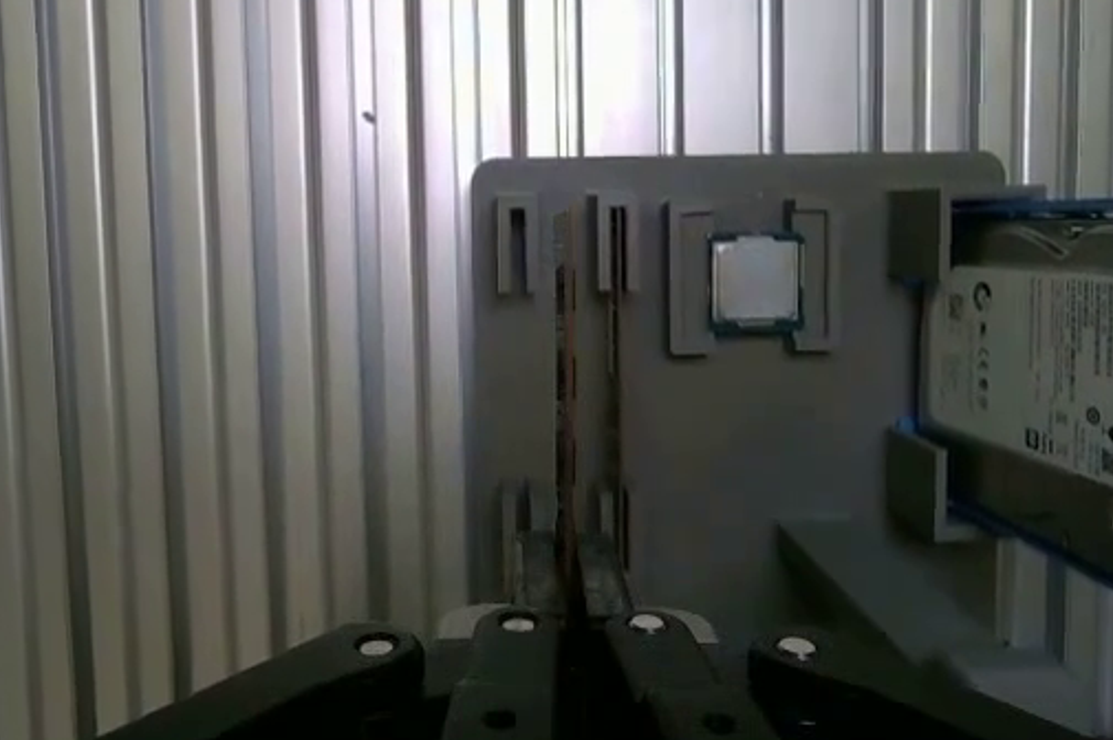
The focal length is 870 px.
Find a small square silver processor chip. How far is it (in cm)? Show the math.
Position in the image: (754, 285)
Endpoints: (755, 236), (755, 331)
Size in pixels = 331 - 236 = 95 px
True size ≈ 3.5 cm
Depth = focal length × true size / size in pixels = 870 × 3.5 / 95 = 32.1 cm
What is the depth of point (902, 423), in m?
0.339
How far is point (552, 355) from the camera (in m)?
0.335
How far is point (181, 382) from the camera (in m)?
0.339
